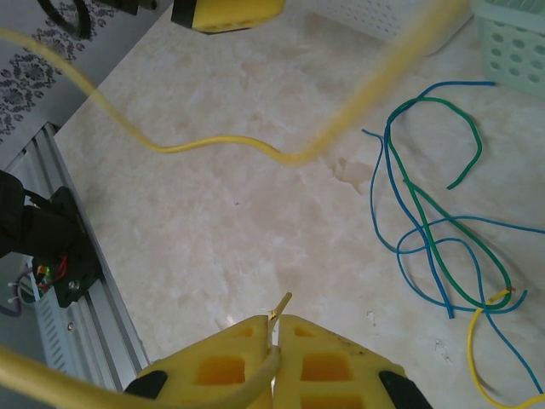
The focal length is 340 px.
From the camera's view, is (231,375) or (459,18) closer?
(231,375)

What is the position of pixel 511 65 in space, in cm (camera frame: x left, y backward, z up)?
(-18.1, -25.1, 10.8)

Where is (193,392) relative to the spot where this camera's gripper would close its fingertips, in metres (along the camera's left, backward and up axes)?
(0.015, 0.035, 0.003)

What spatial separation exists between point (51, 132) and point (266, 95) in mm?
473

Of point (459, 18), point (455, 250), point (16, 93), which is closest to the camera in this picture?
point (455, 250)

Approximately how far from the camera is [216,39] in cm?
49.5

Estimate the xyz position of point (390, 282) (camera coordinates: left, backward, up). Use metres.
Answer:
(-0.093, -0.263, -0.058)

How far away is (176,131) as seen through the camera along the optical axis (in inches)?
17.90

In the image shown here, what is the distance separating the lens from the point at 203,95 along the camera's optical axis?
458 millimetres

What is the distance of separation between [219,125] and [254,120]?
52 mm

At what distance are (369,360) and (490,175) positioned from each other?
0.817ft

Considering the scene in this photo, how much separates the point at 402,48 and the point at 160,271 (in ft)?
1.14

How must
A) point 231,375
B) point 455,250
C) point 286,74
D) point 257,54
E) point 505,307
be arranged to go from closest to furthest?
point 231,375 → point 505,307 → point 455,250 → point 286,74 → point 257,54

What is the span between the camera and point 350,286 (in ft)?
0.90

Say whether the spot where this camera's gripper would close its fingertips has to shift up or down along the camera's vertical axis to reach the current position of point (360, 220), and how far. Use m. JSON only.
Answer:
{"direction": "up", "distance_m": 0.025}

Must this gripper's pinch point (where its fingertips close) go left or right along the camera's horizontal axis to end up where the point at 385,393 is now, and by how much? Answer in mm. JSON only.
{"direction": "right", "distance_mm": 19}

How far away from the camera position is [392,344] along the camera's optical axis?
0.25 m

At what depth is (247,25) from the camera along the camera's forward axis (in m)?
0.21

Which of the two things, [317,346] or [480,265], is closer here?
[317,346]

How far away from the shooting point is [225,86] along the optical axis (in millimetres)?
444

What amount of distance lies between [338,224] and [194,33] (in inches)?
16.29

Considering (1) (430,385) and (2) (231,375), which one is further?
(1) (430,385)

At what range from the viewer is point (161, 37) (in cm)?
57.4

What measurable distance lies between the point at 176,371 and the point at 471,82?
32.9 cm

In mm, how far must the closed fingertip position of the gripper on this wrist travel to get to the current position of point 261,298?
219

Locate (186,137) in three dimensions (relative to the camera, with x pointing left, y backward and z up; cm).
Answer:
(11.3, -44.1, 9.3)

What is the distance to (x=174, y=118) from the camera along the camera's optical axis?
468 millimetres
